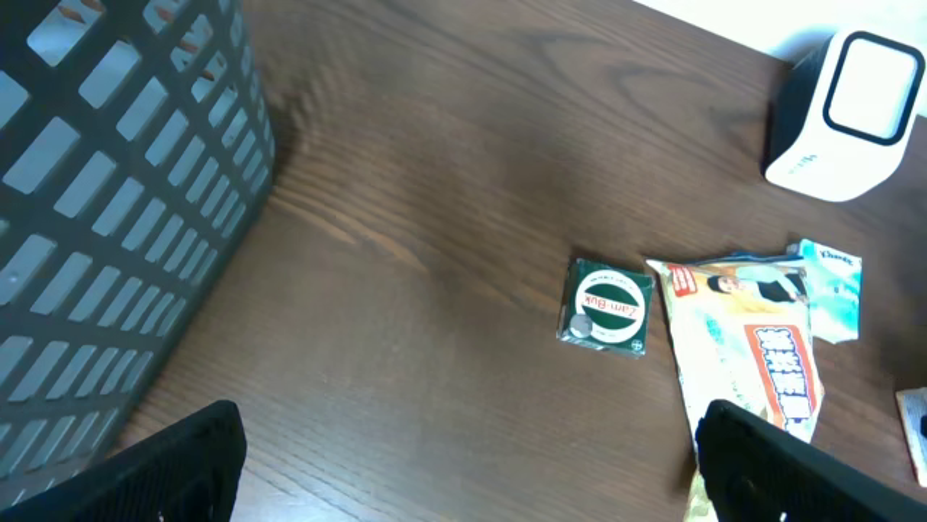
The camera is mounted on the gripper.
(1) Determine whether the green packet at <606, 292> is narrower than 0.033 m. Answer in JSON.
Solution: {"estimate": false}
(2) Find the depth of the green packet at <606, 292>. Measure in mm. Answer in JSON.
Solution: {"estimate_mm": 359}
